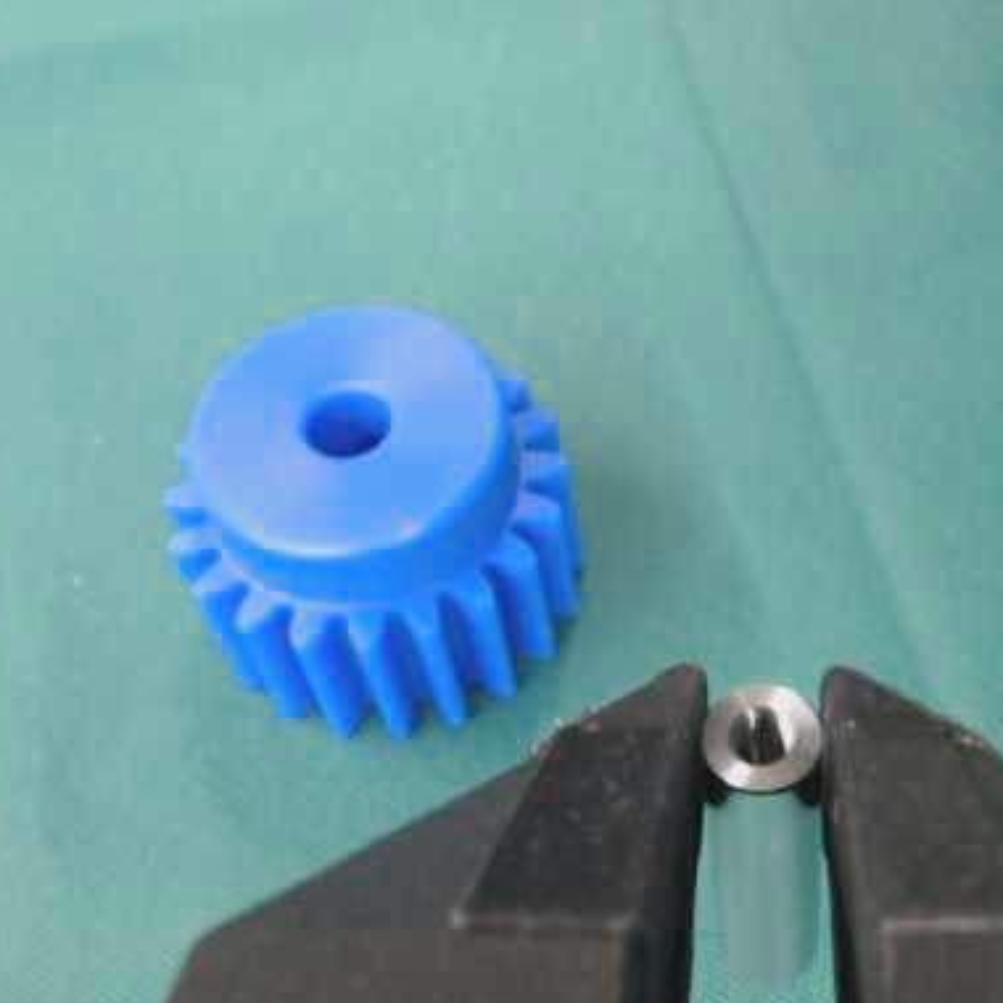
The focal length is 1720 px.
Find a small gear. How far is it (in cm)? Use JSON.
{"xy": [381, 547], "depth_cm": 25.3}
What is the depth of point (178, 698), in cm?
29.1
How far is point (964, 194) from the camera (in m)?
0.351
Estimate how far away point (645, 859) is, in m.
0.108
